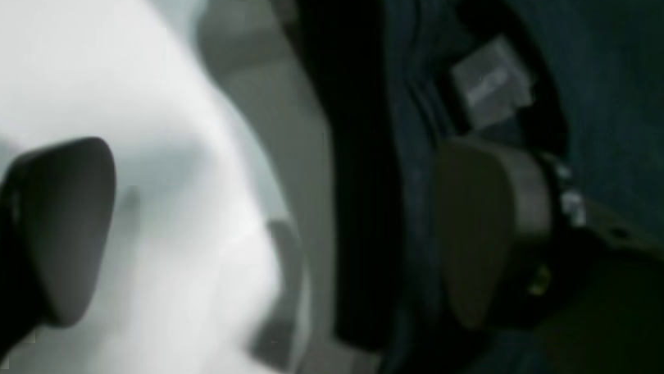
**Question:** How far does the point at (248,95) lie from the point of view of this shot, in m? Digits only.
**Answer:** 0.159

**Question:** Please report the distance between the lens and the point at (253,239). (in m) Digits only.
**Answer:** 0.156

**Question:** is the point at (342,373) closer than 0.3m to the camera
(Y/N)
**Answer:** Y

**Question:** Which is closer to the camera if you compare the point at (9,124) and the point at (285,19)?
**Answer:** point at (9,124)

